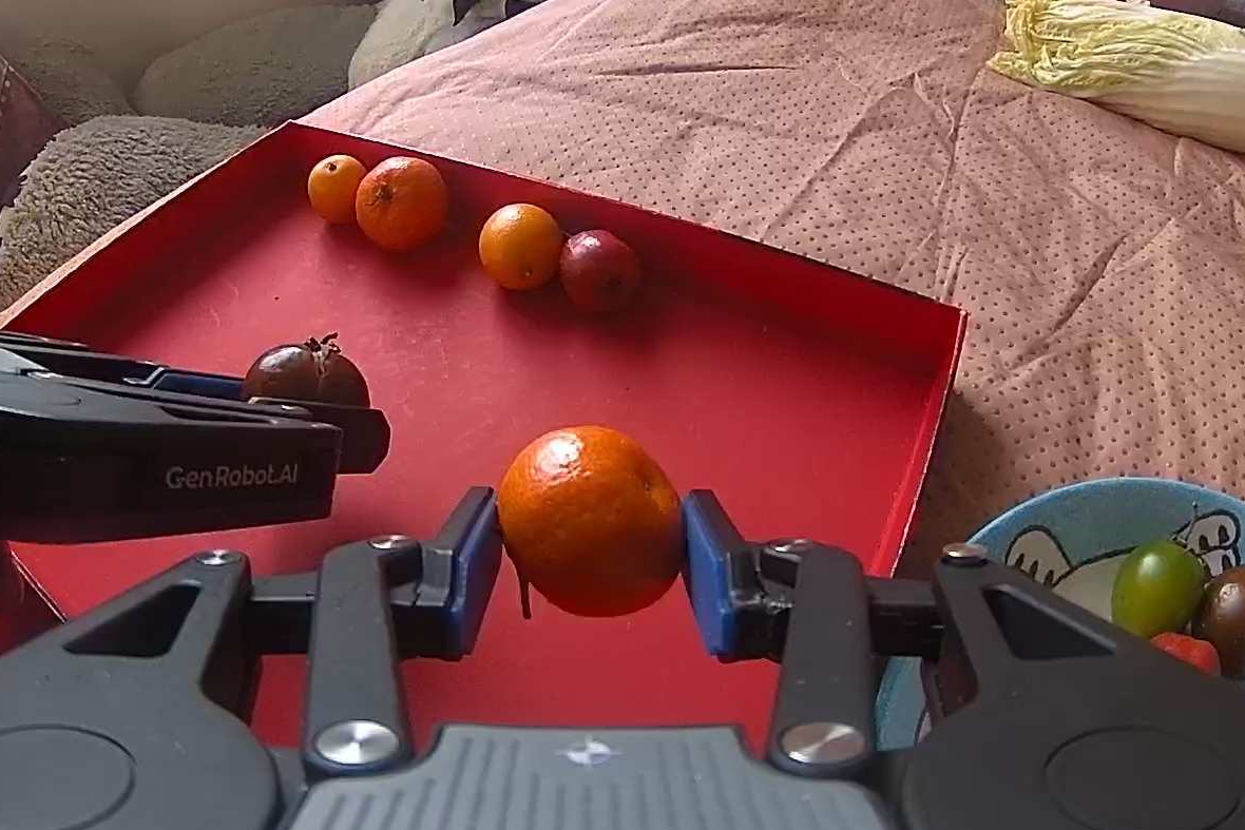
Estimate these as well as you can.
(1) Determine the physical width of the mandarin. Use m.
Solution: About 0.030 m.
(2) how far is the green tomato at (1155, 589) from the mandarin at (591, 520) in real life
Use m.
Solution: About 0.181 m.
(3) What's nearer the camera in this picture, the green tomato or the mandarin?
Solution: The mandarin.
